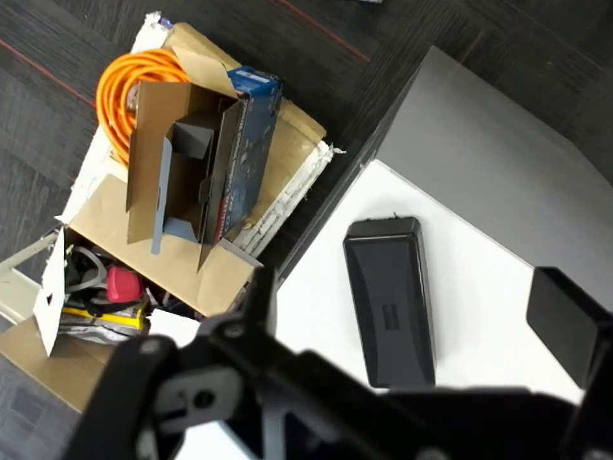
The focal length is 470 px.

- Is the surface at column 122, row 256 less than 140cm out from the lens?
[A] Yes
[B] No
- [A] Yes
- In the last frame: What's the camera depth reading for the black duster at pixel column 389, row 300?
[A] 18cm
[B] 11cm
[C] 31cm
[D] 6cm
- [C] 31cm
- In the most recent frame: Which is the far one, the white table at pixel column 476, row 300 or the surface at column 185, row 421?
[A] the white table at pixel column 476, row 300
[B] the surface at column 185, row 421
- [A] the white table at pixel column 476, row 300
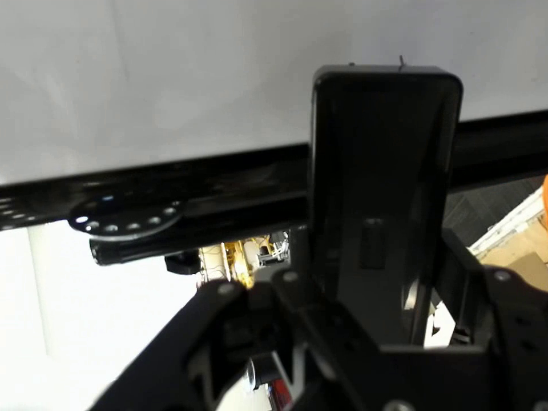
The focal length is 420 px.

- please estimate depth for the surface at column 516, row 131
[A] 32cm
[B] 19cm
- [A] 32cm
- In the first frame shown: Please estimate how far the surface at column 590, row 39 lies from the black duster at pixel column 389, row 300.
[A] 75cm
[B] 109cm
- [B] 109cm
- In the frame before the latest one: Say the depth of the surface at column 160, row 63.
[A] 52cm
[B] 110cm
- [B] 110cm
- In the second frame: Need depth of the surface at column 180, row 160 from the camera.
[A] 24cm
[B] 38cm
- [A] 24cm
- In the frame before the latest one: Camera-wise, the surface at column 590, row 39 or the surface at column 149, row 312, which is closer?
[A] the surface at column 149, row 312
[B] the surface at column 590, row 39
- [B] the surface at column 590, row 39
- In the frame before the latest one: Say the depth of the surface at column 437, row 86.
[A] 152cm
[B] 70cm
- [B] 70cm
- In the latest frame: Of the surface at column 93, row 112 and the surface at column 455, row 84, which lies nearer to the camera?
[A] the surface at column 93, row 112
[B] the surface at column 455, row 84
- [B] the surface at column 455, row 84
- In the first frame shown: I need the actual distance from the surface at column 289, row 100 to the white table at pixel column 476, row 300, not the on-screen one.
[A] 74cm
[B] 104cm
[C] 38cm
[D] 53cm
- [B] 104cm
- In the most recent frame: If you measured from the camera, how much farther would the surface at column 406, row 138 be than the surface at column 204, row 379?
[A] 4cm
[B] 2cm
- [A] 4cm
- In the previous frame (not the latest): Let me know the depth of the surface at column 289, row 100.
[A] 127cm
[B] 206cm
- [A] 127cm
